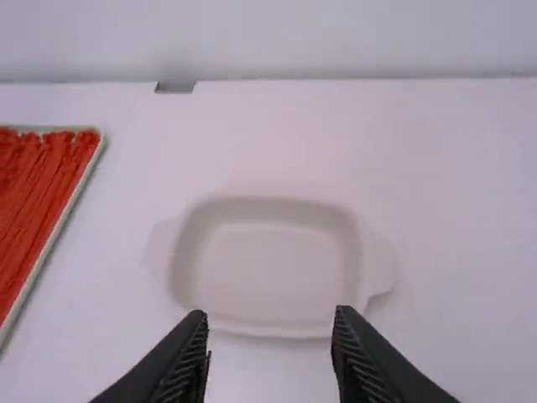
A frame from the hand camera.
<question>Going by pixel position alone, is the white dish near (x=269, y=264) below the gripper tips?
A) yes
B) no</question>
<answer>B</answer>
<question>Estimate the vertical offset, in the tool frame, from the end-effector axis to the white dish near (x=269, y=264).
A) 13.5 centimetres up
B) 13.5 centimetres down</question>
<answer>B</answer>
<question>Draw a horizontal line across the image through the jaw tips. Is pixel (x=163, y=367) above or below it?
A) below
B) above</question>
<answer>A</answer>
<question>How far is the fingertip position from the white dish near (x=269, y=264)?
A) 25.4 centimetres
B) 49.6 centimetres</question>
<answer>A</answer>
